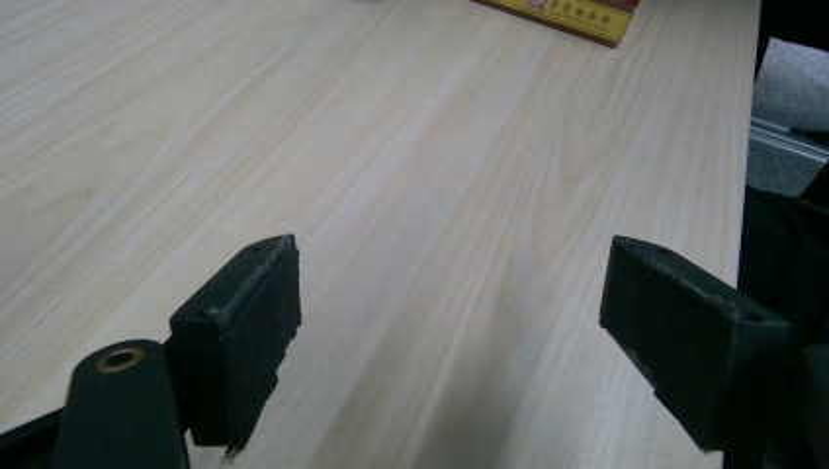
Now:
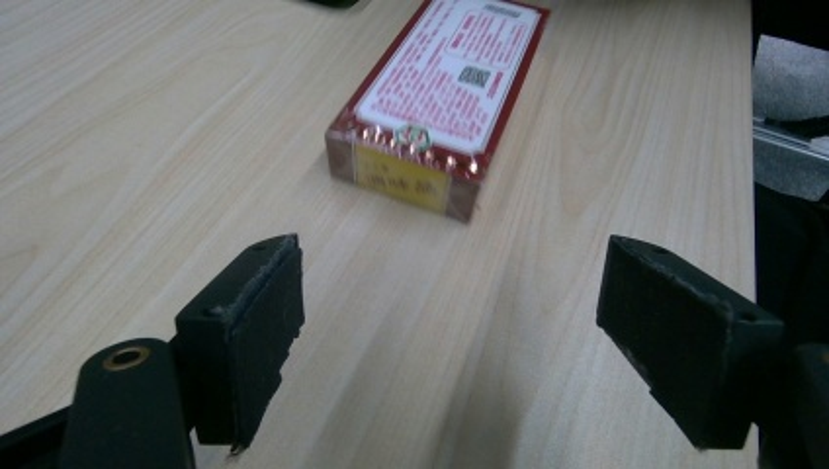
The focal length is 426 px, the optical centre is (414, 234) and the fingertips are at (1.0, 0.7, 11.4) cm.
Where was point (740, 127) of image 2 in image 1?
[737, 114]
